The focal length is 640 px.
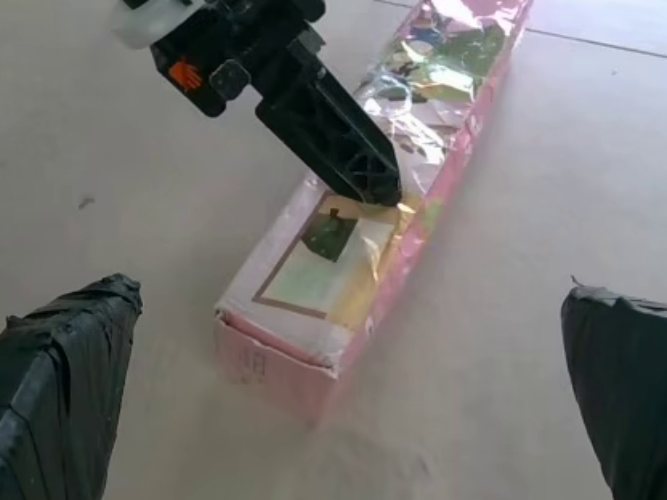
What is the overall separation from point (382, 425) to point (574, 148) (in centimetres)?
19.9

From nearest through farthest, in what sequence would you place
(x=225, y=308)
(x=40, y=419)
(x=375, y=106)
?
(x=40, y=419)
(x=225, y=308)
(x=375, y=106)

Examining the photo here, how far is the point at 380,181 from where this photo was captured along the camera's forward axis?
0.818 ft

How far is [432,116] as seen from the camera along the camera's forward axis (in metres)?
0.284

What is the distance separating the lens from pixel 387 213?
25.2 cm

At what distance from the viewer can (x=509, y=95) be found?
38.1 centimetres

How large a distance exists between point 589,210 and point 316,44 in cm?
18.3

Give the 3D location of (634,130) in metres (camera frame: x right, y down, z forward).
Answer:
(0.171, -0.068, 0.373)

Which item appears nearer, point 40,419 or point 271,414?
point 40,419

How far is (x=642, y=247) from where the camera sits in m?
0.326

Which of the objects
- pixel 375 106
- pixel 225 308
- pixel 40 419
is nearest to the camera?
pixel 40 419

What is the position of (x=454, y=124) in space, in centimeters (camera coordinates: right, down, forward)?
(5.3, -5.6, 28.4)

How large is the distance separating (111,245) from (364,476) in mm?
157

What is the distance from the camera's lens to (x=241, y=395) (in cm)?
26.2

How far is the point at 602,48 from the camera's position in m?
0.412

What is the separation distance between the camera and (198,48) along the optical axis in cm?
21.6

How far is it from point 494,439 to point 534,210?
0.126 metres

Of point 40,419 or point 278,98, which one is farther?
point 278,98

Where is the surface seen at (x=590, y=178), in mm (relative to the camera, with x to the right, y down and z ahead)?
(137, -38, 349)

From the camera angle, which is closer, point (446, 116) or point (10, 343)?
point (10, 343)

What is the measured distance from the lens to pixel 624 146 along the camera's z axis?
0.366m

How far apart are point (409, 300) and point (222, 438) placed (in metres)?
0.106
